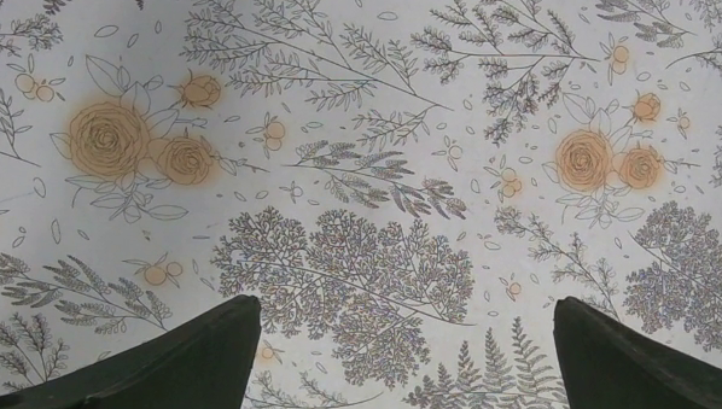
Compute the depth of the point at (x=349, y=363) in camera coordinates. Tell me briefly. The camera sees the point at (x=349, y=363) at a depth of 31.4cm.
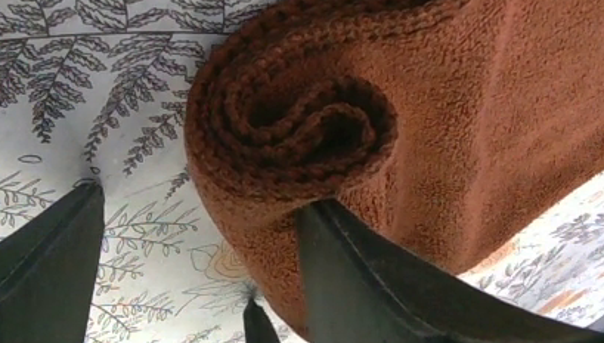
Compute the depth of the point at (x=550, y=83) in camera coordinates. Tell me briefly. The camera sees the point at (x=550, y=83) at a depth of 18.8cm.
